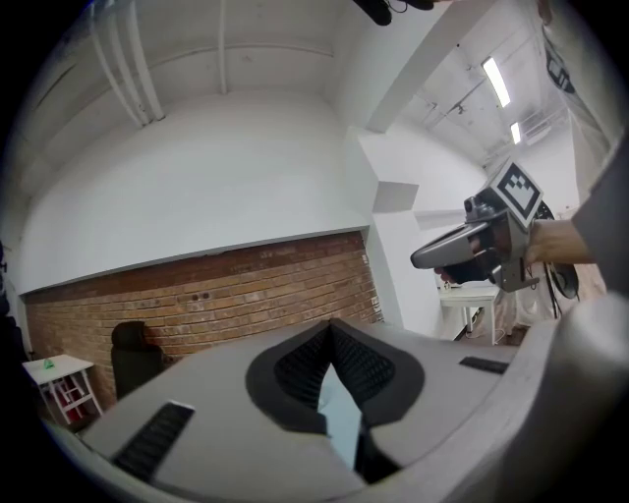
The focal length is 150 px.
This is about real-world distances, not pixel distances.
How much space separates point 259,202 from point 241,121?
79.9cm

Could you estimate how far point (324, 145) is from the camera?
3.321 ft

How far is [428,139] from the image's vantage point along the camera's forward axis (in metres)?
1.759

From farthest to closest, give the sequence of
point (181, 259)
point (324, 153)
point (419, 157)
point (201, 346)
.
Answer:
point (419, 157), point (324, 153), point (181, 259), point (201, 346)

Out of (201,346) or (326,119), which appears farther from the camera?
(326,119)

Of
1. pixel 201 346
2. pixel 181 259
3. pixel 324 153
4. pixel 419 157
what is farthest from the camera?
pixel 419 157

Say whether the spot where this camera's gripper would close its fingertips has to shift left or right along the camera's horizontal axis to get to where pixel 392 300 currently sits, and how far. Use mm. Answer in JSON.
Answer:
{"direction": "right", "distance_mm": 450}

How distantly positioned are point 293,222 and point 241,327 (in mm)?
656

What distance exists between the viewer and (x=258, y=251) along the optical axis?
83.4cm

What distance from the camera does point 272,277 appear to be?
2.704 feet

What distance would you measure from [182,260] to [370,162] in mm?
1264

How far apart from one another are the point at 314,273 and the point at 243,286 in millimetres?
420

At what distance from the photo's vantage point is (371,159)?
80.7 centimetres

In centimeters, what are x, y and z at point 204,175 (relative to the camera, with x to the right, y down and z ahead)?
(-68.7, -43.9, 70.6)

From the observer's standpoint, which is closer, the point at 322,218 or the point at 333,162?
the point at 322,218

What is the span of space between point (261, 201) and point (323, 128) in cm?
90.6

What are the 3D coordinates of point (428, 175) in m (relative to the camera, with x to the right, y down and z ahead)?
(1.226, -0.828, 1.357)

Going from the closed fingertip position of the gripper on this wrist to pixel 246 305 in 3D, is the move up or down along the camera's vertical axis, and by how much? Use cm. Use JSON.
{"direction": "down", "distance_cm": 26.3}

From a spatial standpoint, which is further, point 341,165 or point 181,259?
point 341,165

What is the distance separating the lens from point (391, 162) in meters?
0.859

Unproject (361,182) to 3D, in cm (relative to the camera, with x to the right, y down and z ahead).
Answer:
(27.3, -43.5, 90.7)

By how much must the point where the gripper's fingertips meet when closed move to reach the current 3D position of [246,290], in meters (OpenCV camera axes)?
(-0.419, 0.183, 0.656)

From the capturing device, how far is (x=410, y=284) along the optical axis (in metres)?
0.856

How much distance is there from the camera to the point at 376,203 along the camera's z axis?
869 mm

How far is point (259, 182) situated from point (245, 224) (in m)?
0.279

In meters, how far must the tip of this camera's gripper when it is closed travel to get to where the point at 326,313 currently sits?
0.822

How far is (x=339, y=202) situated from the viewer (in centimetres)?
91.4
